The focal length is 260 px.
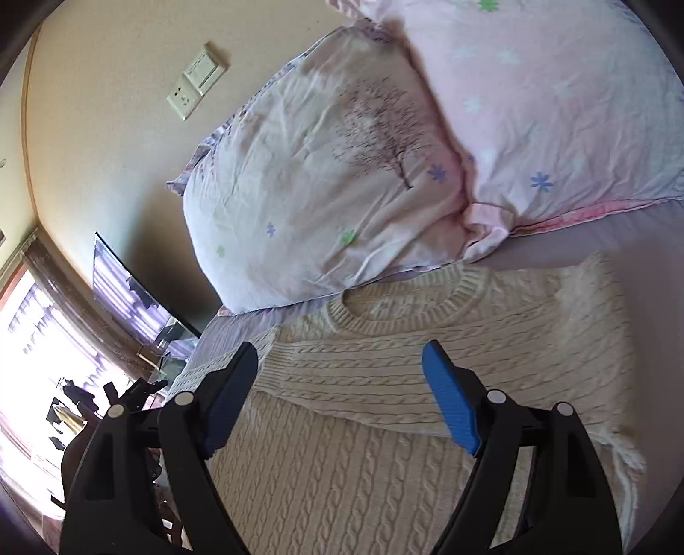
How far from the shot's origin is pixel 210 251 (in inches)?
17.68

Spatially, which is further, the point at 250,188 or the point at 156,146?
the point at 156,146

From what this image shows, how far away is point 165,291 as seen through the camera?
830 mm

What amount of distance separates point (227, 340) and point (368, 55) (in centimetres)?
55.5

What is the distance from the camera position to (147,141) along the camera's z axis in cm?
48.7

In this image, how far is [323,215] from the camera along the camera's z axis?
1.041ft

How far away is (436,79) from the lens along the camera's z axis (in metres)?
0.212

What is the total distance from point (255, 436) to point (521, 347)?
0.307m

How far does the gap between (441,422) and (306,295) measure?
282mm

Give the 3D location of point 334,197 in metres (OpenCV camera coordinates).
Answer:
(-0.009, -0.097, 0.305)

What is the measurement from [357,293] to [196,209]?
34.6cm

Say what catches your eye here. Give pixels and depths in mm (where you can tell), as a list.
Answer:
- ribbed collar [410,311]: 284 mm
- cream cable-knit sweater [384,469]

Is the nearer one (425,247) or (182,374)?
(425,247)

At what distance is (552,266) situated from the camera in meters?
0.205

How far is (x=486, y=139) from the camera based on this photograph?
0.674 ft

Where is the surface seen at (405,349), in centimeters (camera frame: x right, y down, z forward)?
(6.3, 7.1, 25.1)

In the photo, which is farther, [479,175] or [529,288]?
[479,175]

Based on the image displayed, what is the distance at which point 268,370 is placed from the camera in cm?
35.0
